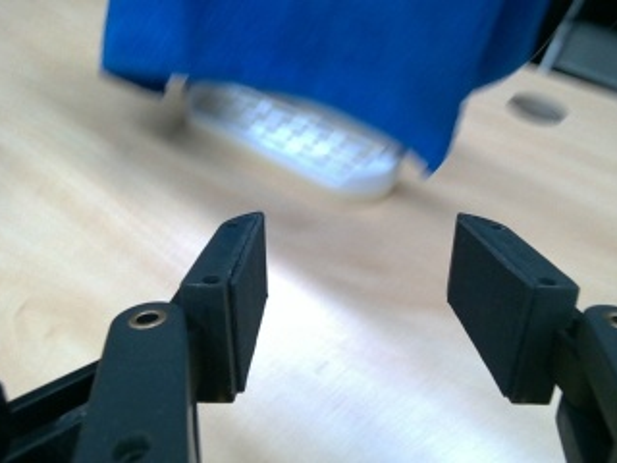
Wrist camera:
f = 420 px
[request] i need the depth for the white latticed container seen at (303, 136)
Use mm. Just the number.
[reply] 263
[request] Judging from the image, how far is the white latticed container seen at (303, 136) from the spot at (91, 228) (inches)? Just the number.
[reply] 5.3
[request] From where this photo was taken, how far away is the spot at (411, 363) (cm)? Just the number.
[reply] 19.4
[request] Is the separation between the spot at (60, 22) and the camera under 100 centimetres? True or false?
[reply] True.
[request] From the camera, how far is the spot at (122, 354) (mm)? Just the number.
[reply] 62
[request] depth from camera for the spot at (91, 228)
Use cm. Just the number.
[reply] 23.7
